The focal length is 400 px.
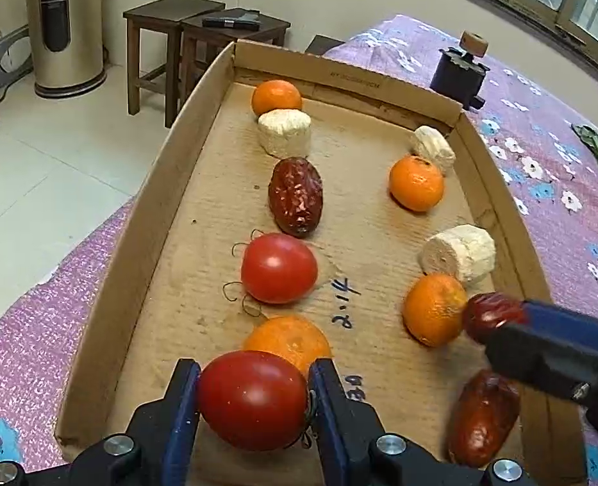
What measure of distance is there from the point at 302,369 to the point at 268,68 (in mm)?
248

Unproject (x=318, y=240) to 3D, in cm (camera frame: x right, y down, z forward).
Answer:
(1.0, -0.1, 20.4)

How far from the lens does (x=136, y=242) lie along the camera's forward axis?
0.479ft

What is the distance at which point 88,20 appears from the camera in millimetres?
1398

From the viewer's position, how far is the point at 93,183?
123.1cm

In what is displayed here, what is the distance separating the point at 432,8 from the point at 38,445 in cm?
151.5

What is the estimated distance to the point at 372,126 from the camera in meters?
0.31

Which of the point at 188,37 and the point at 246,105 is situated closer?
the point at 246,105

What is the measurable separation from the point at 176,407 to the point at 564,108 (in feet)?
2.85

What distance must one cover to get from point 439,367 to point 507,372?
60 millimetres

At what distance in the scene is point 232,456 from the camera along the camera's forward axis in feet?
0.41

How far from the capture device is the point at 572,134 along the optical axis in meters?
0.55

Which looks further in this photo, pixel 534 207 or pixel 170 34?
pixel 170 34

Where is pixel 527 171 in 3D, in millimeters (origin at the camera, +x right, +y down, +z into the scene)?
(246, -79, 367)

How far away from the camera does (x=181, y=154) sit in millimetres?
197

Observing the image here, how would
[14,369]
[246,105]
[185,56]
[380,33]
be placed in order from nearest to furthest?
[14,369] → [246,105] → [380,33] → [185,56]

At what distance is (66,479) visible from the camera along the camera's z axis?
0.203 ft

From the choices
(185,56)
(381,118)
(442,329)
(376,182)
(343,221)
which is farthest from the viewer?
(185,56)

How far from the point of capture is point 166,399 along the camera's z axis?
9.1 cm

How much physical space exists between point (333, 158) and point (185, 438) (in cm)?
21.0

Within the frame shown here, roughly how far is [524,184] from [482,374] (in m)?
0.27

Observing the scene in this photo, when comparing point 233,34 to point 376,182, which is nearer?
point 376,182

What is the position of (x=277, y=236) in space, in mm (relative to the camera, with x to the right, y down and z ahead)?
(-9, -3, 164)
